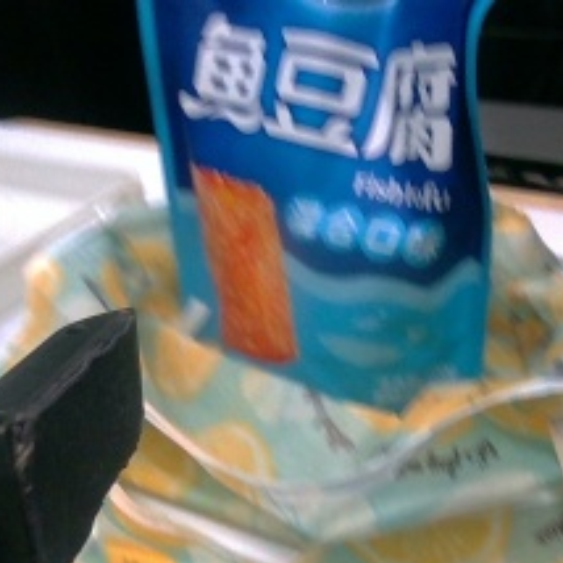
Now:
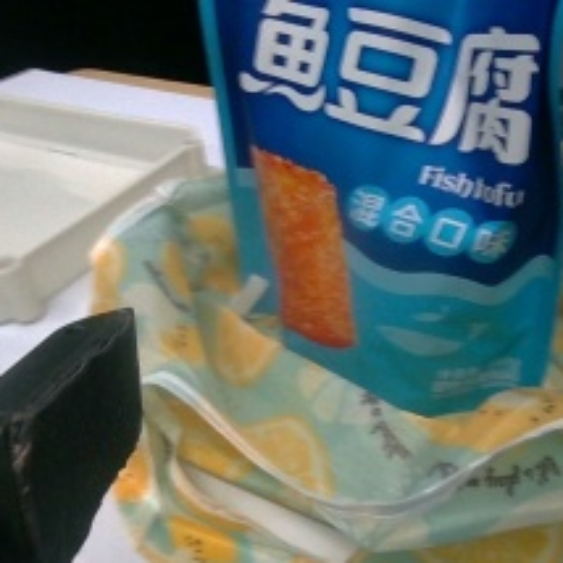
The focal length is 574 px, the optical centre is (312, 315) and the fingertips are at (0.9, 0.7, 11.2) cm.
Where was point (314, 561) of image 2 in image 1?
out of view
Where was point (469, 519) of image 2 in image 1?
[414, 503]
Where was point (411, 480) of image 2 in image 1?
[356, 466]
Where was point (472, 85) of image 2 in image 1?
[398, 98]
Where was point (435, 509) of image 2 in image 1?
[380, 490]
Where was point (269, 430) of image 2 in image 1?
[212, 439]
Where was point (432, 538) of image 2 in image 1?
[378, 525]
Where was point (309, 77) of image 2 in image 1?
[247, 97]
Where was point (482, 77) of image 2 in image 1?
[407, 90]
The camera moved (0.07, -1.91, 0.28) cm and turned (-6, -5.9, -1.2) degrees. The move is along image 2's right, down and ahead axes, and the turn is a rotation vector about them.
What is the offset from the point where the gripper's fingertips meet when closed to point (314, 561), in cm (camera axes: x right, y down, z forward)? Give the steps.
Match in image 1: out of view, so can't triangulate
Depth: about 19.8 cm
Right of the camera = (x - centre x) * depth / focal length = (314 - 312) * 19.8 / 574 = 0.1 cm
Down from the camera = (y - centre y) * depth / focal length = (561 - 315) * 19.8 / 574 = 8.5 cm
From the fingertips = (right, down, depth) - fingertips = (0.1, 8.5, 19.8) - (0.9, 0.7, 11.2) = (-0.8, 7.8, 8.6) cm
Would closing now pinch that exact spot? no
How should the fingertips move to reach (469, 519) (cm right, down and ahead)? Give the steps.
Match in image 1: (414, 503)
Lens distortion: small
Corrected for the turn = (414, 503) rotated by (6, 5.9, 1.2) degrees = (469, 445)
Parallax in y = 445 - 519 = -74 px
Pixels from centre = 445 - 315 = 130 px
Depth = (focal length * move down - pixels from centre * move ahead) / parallax = (574 * (-1.91) - 130 * 0.28) / (-74) = (-1096.34 - 36.4) / (-74) = -1132.74 / (-74) = 15.3 cm
Right of the camera = (x - centre x) * depth / focal length = (469 - 312) * 15.3 / 574 = 4.2 cm
Down from the camera = (y - centre y) * depth / focal length = (519 - 315) * 15.3 / 574 = 5.4 cm
From the fingertips = (right, down, depth) - fingertips = (4.2, 5.4, 15.3) - (0.9, 0.7, 11.2) = (3.3, 4.7, 4.1) cm
Would closing now pinch that exact spot? no
